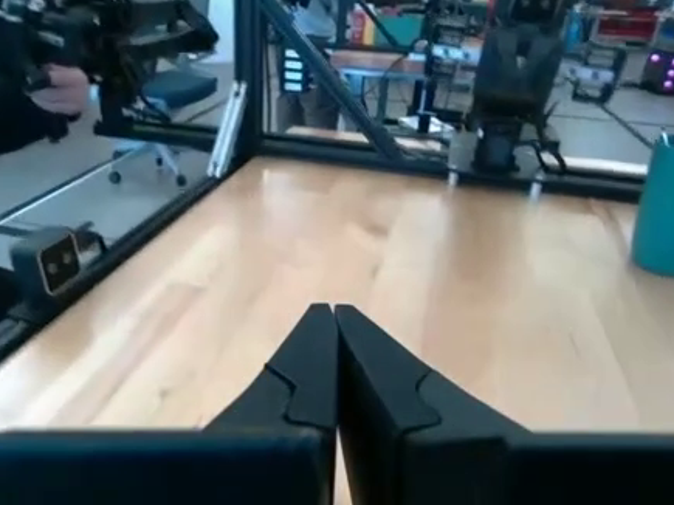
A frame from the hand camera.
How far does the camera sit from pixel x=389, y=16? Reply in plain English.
The picture puts pixel x=389, y=16 at a depth of 201.7 cm.
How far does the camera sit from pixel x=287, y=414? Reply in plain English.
The picture puts pixel x=287, y=414 at a depth of 6.2 cm.
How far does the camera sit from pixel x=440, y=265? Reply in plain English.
The picture puts pixel x=440, y=265 at a depth of 50.4 cm.
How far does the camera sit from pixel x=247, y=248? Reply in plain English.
The picture puts pixel x=247, y=248 at a depth of 50.7 cm.
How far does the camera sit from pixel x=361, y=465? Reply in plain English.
The picture puts pixel x=361, y=465 at a depth of 8.1 cm.
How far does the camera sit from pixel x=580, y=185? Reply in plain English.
The picture puts pixel x=580, y=185 at a depth of 69.5 cm.
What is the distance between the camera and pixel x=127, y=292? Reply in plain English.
From where the picture was taken, pixel x=127, y=292 is about 42.1 cm away.
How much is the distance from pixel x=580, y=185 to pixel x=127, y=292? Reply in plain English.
Pixel x=580, y=185 and pixel x=127, y=292 are 58.4 cm apart.
